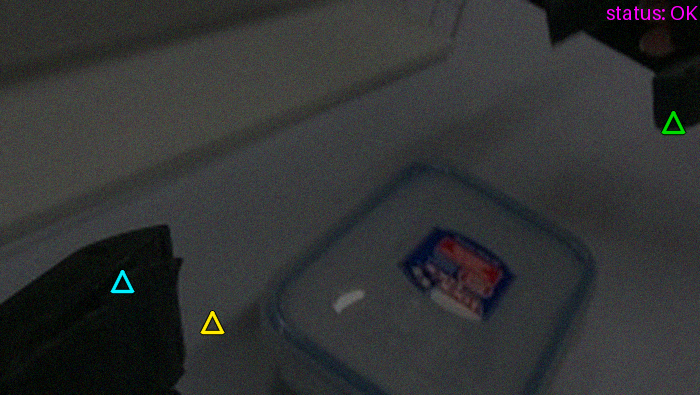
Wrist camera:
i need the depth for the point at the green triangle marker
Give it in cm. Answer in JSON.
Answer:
{"result_cm": 20.4}
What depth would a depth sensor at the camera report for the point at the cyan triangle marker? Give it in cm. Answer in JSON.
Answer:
{"result_cm": 7.8}
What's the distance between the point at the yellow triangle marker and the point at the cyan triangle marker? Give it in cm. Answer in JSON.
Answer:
{"result_cm": 16.6}
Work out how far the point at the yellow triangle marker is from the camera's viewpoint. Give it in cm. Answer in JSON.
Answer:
{"result_cm": 23.8}
